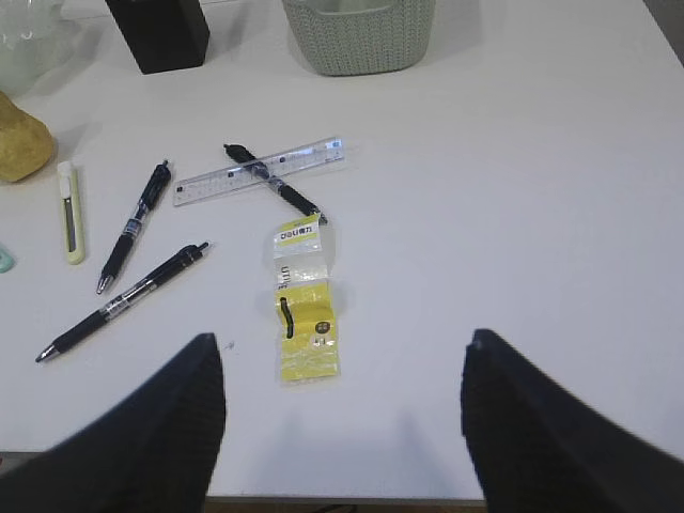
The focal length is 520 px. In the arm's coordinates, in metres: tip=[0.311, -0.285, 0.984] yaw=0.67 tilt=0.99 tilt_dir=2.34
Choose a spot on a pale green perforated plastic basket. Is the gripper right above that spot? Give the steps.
Pale green perforated plastic basket: at (345, 36)
Spot straight below the gripper: (391, 480)
Gap right in the image ~ -0.017 m
Gap up in the image ~ 0.389 m
Image right, in the arm's axes = (cos(yaw), sin(yaw)) = (cos(0.67), sin(0.67)) = (0.784, 0.621)
Image up, in the arm's axes = (-sin(yaw), cos(yaw)) = (-0.621, 0.784)
Move = gap right * image right + gap up * image up = -0.017 * (0.784, 0.621) + 0.389 * (-0.621, 0.784) = (-0.255, 0.294) m
Target = tip + move = (0.311, -0.285) + (-0.255, 0.294) = (0.056, 0.009) m
Distance to move = sqrt((-0.255)**2 + 0.294**2) = 0.389 m
Lined up (within 0.02 m)? 0.389 >= 0.02, so no
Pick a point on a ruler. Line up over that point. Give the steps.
Ruler: at (219, 182)
Spot straight below the gripper: (391, 480)
Gap right in the image ~ -0.141 m
Gap up in the image ~ 0.257 m
Image right, in the arm's axes = (cos(yaw), sin(yaw)) = (cos(0.67), sin(0.67)) = (0.784, 0.621)
Image up, in the arm's axes = (-sin(yaw), cos(yaw)) = (-0.621, 0.784)
Move = gap right * image right + gap up * image up = -0.141 * (0.784, 0.621) + 0.257 * (-0.621, 0.784) = (-0.270, 0.114) m
Target = tip + move = (0.311, -0.285) + (-0.270, 0.114) = (0.041, -0.171) m
Distance to move = sqrt((-0.270)**2 + 0.114**2) = 0.293 m
Lined up already (within 0.02 m)? 0.293 >= 0.02, so no
